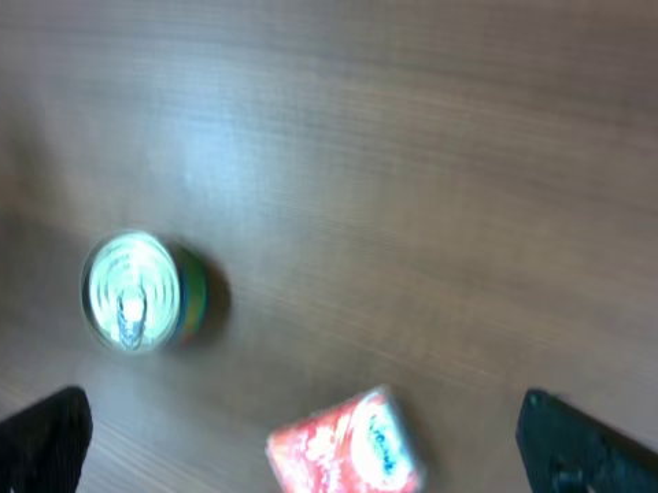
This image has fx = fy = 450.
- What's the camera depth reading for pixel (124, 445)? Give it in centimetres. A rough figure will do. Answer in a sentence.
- It's 31 cm away.
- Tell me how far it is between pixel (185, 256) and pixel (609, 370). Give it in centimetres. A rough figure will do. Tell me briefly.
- Best guess: 24 cm.
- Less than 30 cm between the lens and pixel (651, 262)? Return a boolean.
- true
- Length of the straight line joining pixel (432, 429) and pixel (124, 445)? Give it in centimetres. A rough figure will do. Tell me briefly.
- Straight line: 22 cm.
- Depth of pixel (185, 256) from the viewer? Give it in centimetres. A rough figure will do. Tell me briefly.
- Somewhere near 28 cm.
